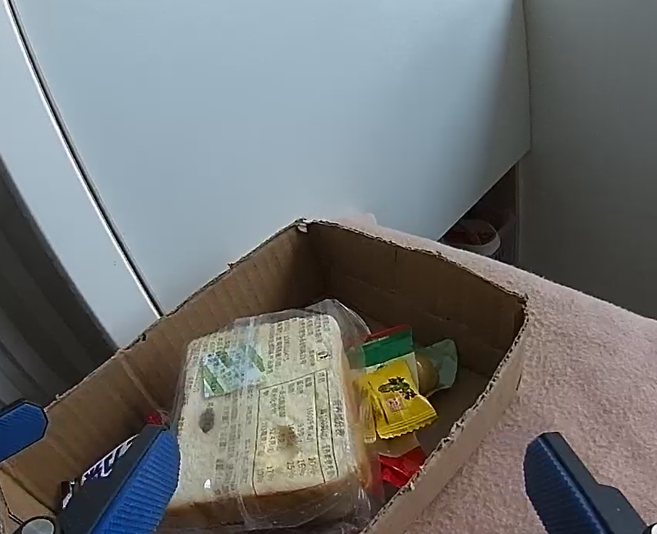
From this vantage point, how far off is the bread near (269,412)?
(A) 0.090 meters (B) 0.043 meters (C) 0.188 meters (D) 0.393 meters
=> C
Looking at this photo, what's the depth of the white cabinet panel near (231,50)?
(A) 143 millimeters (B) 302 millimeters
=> B
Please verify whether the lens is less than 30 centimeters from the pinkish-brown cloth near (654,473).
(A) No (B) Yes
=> B
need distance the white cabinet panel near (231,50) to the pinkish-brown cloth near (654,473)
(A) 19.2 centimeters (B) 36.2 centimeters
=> B
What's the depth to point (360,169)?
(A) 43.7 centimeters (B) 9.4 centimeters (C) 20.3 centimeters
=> A
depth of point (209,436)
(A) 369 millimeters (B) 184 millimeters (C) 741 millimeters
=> B
